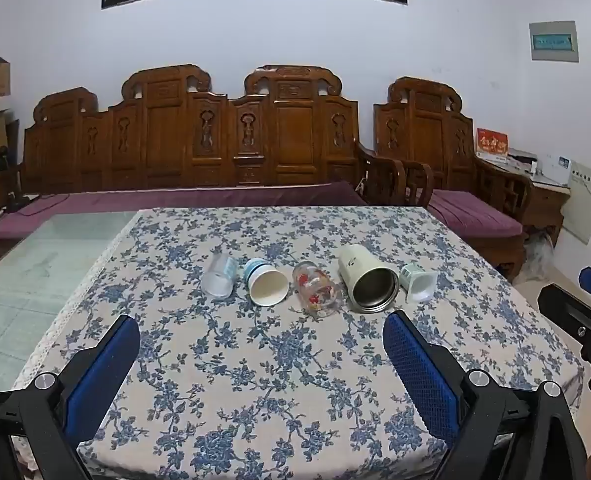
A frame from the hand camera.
**Question:** At which pixel can you see a floral tablecloth, and how far away, in millimetres?
**Answer:** (263, 369), 404 millimetres

**Question:** How far from the camera would you say the carved wooden bench seen at (189, 142) is (millimetres)? Roughly is fine. Number only.
**Answer:** 1490

**Question:** how far is it the cream steel tumbler seen at (364, 278) to the spot at pixel (125, 111)
[millimetres] Roughly is fine. Number only.
**Answer:** 1590

**Question:** In terms of distance from the camera, by what margin does the spot at pixel (292, 373) exceed the spot at pixel (175, 457) (millimetres)? Roughly is fine. Number only.
**Answer:** 139

